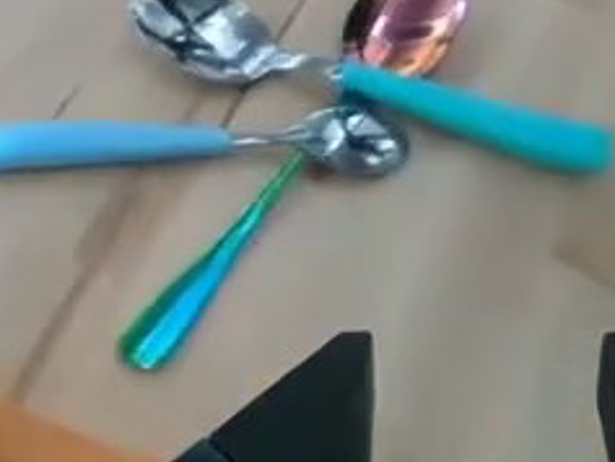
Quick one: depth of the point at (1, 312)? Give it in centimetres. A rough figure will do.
Around 29 cm
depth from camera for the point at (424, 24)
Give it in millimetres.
Around 323 mm
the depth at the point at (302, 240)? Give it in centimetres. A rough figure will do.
Around 31 cm
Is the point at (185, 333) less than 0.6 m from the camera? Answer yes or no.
Yes
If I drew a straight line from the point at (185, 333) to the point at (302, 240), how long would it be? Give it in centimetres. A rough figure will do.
Around 5 cm
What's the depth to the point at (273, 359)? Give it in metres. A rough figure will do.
Around 0.29 m
